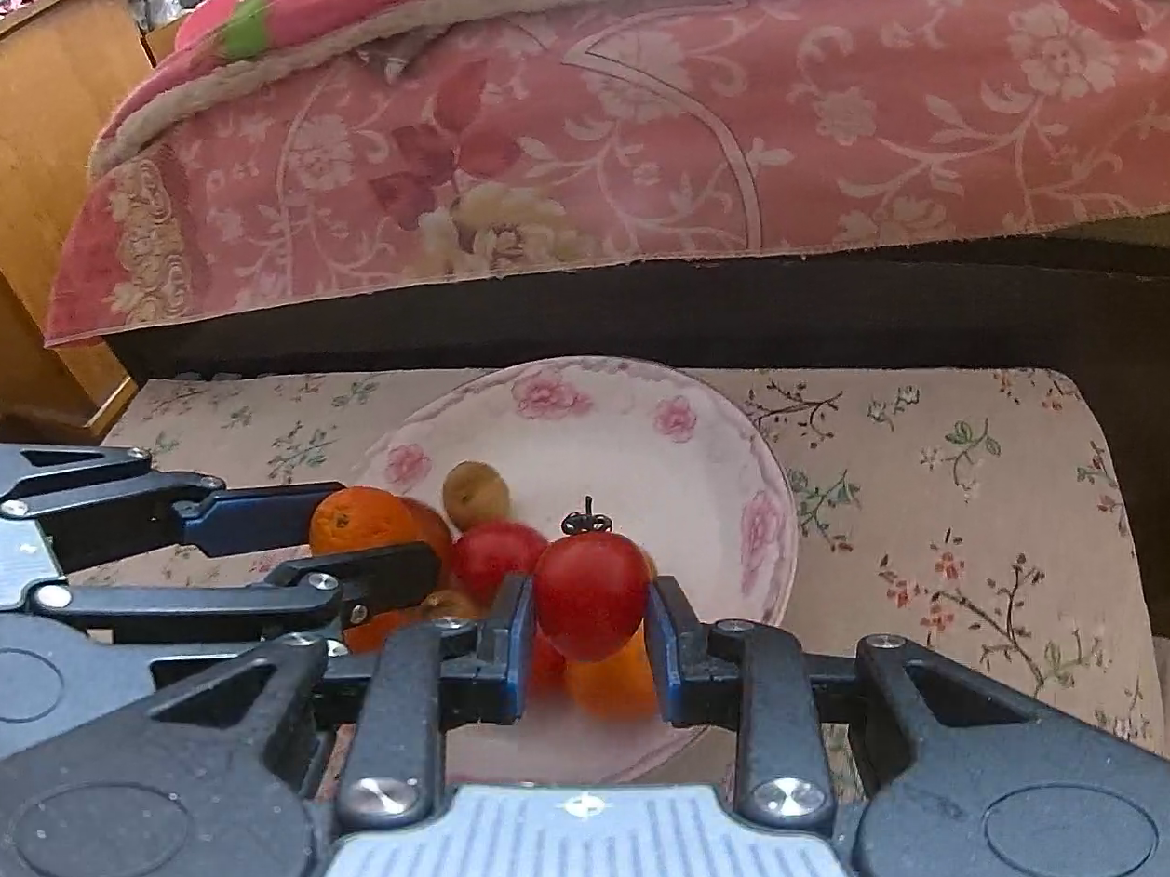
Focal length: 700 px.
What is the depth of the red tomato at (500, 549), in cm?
23.8
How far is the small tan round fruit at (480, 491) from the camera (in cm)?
25.8
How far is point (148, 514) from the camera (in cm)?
15.6
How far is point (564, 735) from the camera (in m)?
0.198
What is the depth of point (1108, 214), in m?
0.200
